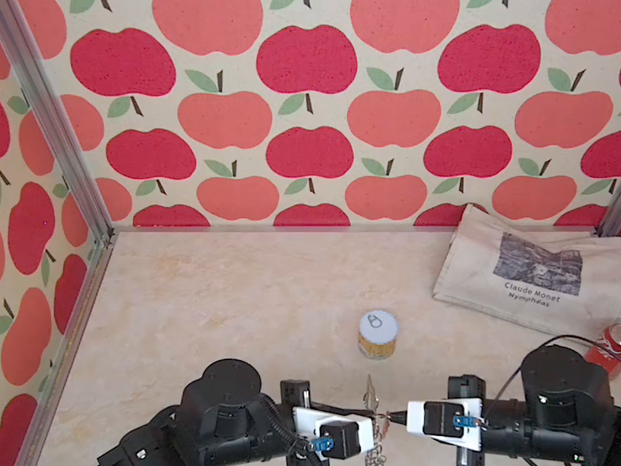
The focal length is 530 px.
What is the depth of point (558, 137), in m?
1.097
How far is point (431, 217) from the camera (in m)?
1.267
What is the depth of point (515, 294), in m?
1.038
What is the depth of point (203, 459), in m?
0.508
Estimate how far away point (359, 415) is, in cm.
53.0
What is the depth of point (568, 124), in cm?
107.1
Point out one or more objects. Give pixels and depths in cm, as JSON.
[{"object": "small round tin can", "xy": [378, 331], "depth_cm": 99.4}, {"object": "beige canvas tote bag", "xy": [568, 285], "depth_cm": 102.1}]
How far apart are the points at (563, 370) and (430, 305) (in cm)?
63.5
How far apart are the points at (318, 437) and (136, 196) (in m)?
0.904
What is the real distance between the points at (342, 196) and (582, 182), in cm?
53.7
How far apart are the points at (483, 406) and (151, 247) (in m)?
0.901
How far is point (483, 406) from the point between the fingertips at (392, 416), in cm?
11.3
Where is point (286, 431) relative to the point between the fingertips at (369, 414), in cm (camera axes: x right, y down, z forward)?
-9.4, -0.1, -7.3
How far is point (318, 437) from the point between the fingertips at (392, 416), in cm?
13.6
